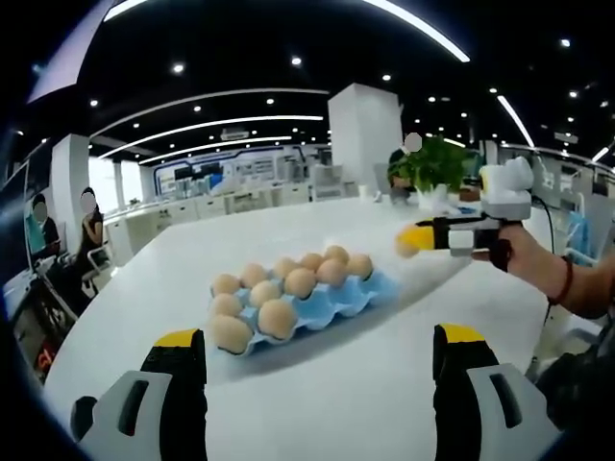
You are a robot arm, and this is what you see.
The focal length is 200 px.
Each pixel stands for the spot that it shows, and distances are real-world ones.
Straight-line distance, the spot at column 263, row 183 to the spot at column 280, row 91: 7.0 ft.
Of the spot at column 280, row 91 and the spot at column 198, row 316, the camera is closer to the spot at column 198, row 316.
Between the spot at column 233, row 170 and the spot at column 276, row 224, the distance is 19.4 ft.
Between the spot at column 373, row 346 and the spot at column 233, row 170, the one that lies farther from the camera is the spot at column 233, row 170.
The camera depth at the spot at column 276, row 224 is 2.5 ft.
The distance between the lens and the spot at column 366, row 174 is 11.3 ft.
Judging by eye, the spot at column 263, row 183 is 10.7 ft from the camera.
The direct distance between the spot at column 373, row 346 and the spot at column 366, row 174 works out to 11.7 ft.
